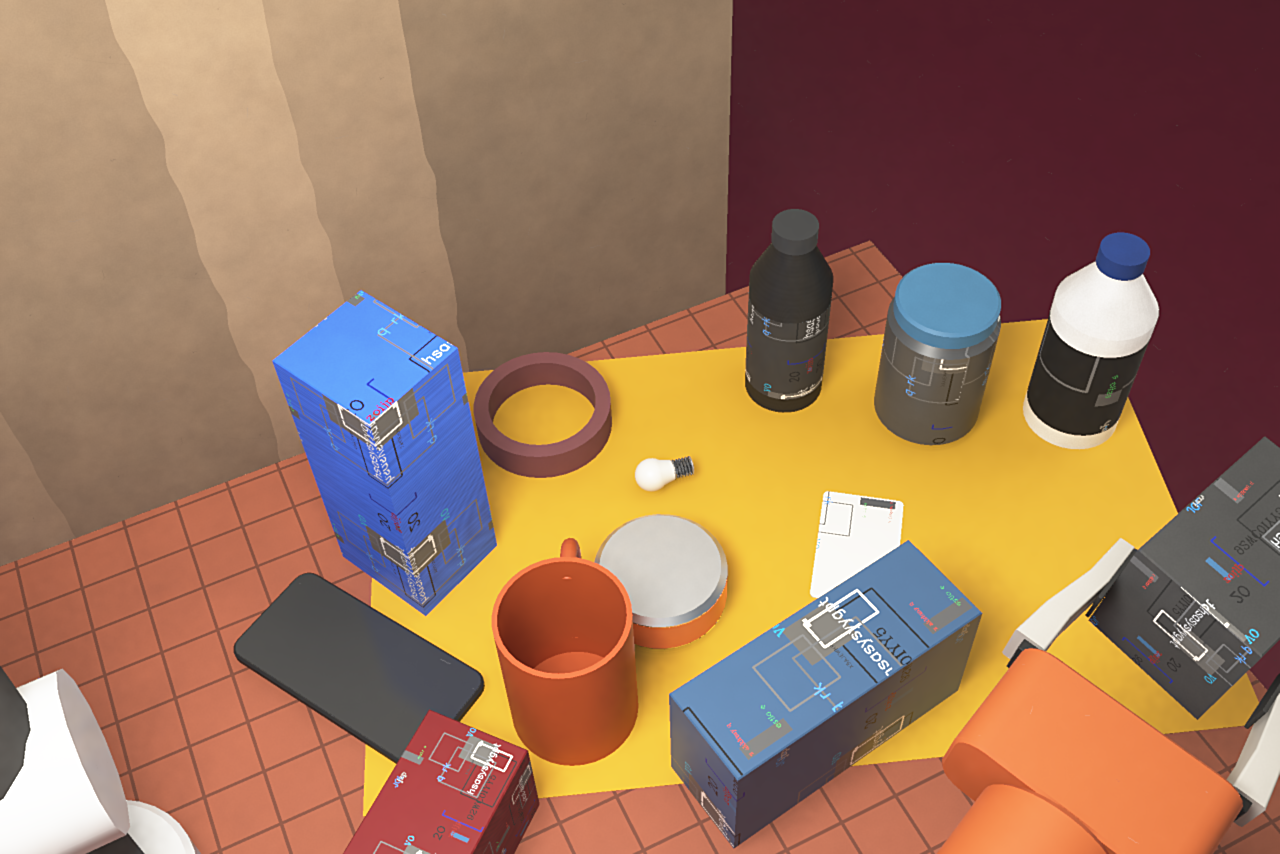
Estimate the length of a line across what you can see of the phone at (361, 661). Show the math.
Physical span ≈ 7.4 cm
Edge pixels: (326, 718), (390, 618)
Span in pixels = sqrt((390 - 326)^2 + (718 - 618)^2) = 119 px
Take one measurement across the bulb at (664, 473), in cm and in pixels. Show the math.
Physical span ≈ 4.1 cm
Edge pixels: (635, 475), (693, 472)
Span in pixels = sqrt((693 - 635)^2 + (475 - 472)^2) = 58 px
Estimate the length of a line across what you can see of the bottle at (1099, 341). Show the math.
Physical span ≈ 6.3 cm
Edge pixels: (1047, 324), (1142, 355)
Span in pixels = sqrt((1142 - 1047)^2 + (355 - 324)^2) = 100 px
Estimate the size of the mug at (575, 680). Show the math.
Physical span ≈ 12.6 cm
Edge pixels: (548, 559), (594, 761)
Span in pixels = sqrt((594 - 548)^2 + (761 - 559)^2) = 207 px
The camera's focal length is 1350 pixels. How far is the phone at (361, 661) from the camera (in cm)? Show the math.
Distance from the camera = focal length * physical span / span in pixels = 1350 * 7.4 / 119 = 83.9 cm
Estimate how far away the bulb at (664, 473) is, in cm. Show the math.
Distance from the camera = focal length * physical span / span in pixels = 1350 * 4.1 / 58 = 95.4 cm
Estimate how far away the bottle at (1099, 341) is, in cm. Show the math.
Distance from the camera = focal length * physical span / span in pixels = 1350 * 6.3 / 100 = 85.0 cm
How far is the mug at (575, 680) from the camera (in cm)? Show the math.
Distance from the camera = focal length * physical span / span in pixels = 1350 * 12.6 / 207 = 82.2 cm
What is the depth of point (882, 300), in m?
1.039
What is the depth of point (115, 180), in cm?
103.4
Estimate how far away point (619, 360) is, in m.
1.007
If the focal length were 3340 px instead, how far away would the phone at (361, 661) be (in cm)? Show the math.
Distance from the camera = focal length * physical span / span in pixels = 3340 * 7.4 / 119 = 207.7 cm
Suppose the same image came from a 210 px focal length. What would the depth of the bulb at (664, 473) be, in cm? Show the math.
Distance from the camera = focal length * physical span / span in pixels = 210 * 4.1 / 58 = 14.8 cm
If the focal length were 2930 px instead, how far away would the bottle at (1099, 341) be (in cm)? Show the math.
Distance from the camera = focal length * physical span / span in pixels = 2930 * 6.3 / 100 = 184.6 cm
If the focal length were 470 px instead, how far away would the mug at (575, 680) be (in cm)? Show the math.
Distance from the camera = focal length * physical span / span in pixels = 470 * 12.6 / 207 = 28.6 cm
